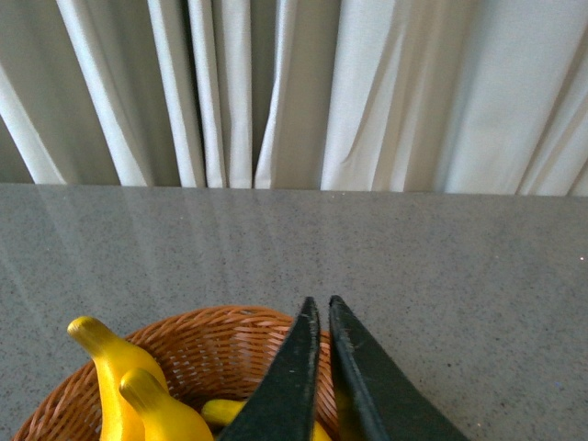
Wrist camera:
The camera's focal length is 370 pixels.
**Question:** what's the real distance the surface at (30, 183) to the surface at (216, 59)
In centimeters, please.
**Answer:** Approx. 38.8 cm

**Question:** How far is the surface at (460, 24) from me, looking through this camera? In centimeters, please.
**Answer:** Approx. 42.5 cm

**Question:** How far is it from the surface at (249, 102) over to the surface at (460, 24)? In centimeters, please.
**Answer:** Approx. 27.0 cm

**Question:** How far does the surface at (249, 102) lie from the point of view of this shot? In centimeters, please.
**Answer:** Approx. 47.9 cm

